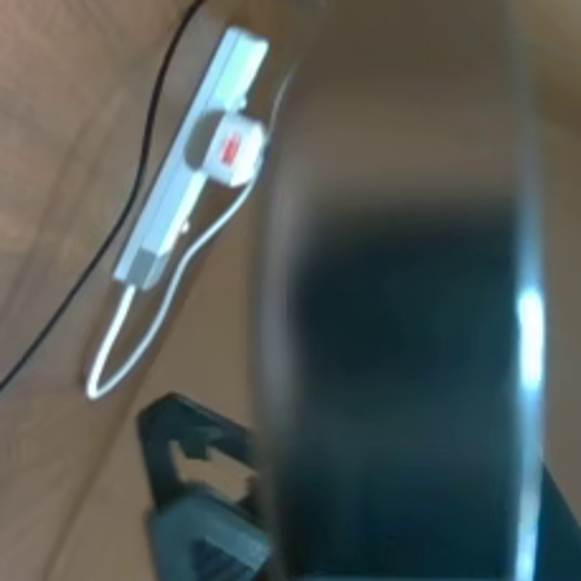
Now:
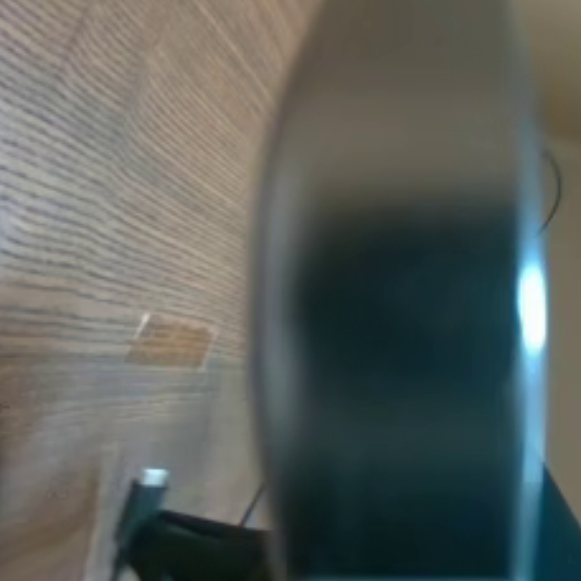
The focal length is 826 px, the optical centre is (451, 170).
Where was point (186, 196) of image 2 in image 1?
out of view
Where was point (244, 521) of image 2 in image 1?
out of view
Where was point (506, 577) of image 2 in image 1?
on the gripper
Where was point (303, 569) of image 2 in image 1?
on the gripper
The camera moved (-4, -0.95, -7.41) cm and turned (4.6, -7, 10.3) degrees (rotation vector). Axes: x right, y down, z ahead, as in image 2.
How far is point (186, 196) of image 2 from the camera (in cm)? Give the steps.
Match in image 1: out of view, so can't triangulate
Depth by eye ≈ 28.3 cm
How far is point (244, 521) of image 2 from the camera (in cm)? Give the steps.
Match in image 1: out of view, so can't triangulate
Depth by eye ≈ 53.8 cm
